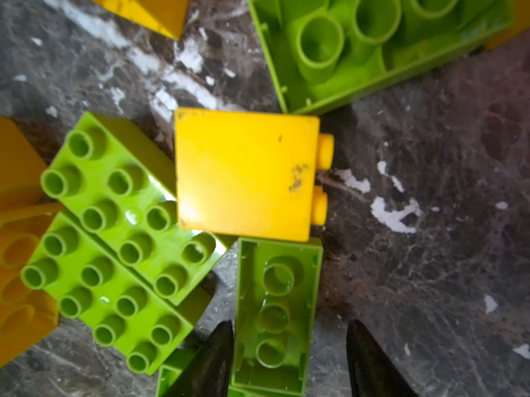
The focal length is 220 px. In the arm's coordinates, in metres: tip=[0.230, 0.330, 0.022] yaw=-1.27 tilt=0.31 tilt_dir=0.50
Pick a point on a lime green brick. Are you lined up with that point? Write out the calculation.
Lime green brick: at (278, 266)
Spot straight below the gripper: (289, 330)
Error right in the image: about -0.004 m
Error up in the image: about 0.027 m
Image right, in the arm's axes = (cos(yaw), sin(yaw)) = (cos(-1.27), sin(-1.27)) = (0.296, -0.955)
Image up, in the arm's axes = (-sin(yaw), cos(yaw)) = (0.955, 0.296)
Move = error right * image right + error up * image up = -0.004 * (0.296, -0.955) + 0.027 * (0.955, 0.296) = (0.025, 0.012) m
Goal = tip + move = (0.230, 0.330) + (0.025, 0.012) = (0.255, 0.342) m
Length of the move = sqrt(0.025^2 + 0.012^2) = 0.028 m
Lined up (within 0.02 m)? 0.028 >= 0.02, so no
